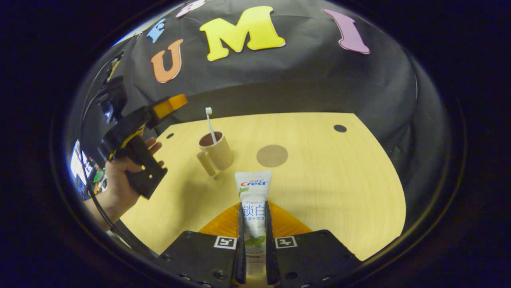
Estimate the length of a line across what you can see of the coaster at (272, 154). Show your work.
Actual size ≈ 8.9 cm
Edge pixels: (256, 156), (287, 156)
Size in the image = 287 - 256 = 31 px
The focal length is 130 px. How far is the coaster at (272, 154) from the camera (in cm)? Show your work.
Distance from the camera = focal length · actual size / size in the image = 130 · 8.9 / 31 = 37.3 cm
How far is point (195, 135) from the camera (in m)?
0.533
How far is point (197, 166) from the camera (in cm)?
38.1
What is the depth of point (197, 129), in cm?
57.8
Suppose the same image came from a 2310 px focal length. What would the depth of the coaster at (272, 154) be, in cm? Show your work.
Distance from the camera = focal length · actual size / size in the image = 2310 · 8.9 / 31 = 663.2 cm
